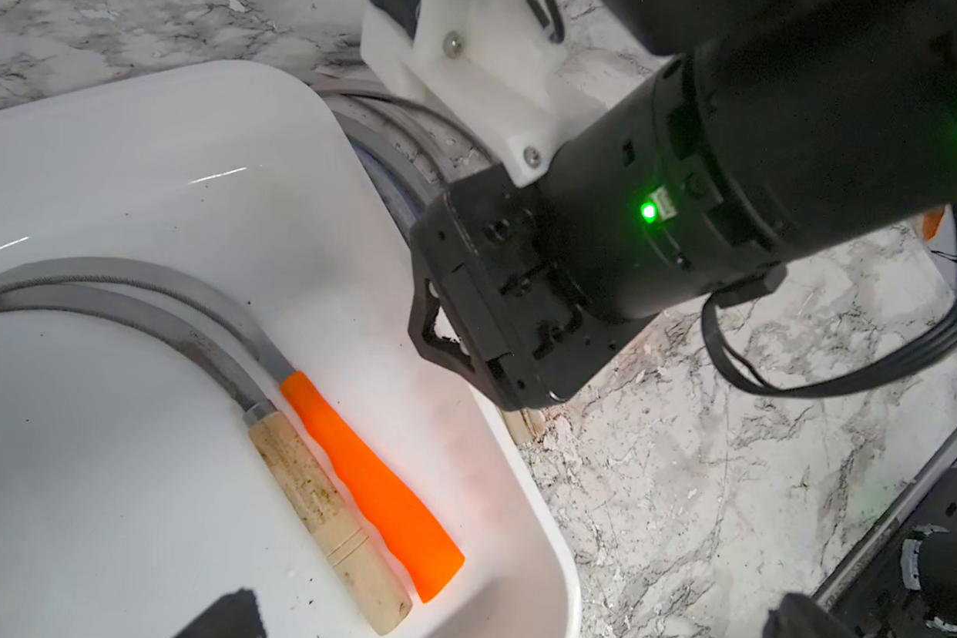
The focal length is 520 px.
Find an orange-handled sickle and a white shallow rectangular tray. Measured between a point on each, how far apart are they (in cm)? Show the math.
Orange-handled sickle: at (416, 538), depth ≈ 30.0 cm
White shallow rectangular tray: at (31, 497), depth ≈ 26.1 cm
Offset in the image plane ≈ 19.2 cm
Depth offset = 30.0 − 26.1 = 3.9 cm
Total distance = √(offset in the image plane² + depth offset²) = √(19.2² + 3.9²) = 19.6 cm
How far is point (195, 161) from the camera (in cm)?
32.7
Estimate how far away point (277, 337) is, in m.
0.32
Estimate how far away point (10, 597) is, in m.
0.25
